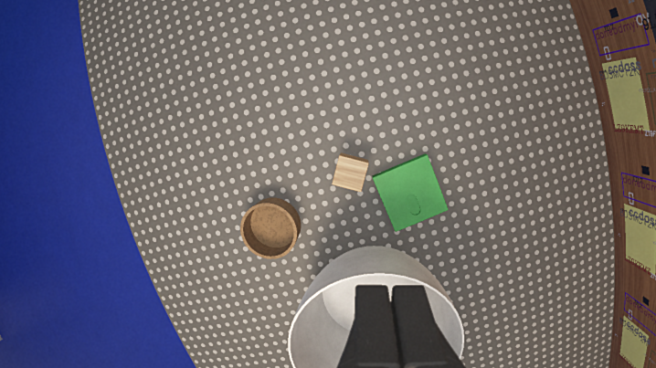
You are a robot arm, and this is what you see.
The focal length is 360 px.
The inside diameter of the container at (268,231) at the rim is 2.3 inches.
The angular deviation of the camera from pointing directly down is 11°.
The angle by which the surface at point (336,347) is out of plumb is 13°.
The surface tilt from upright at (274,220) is 90°.
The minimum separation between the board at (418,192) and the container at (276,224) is 3.8 inches.
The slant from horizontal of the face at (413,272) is 89°.
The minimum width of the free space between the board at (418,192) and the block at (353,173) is 0.3 inches.
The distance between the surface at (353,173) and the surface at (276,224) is 4.6 inches.
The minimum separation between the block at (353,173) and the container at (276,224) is 2.3 inches.
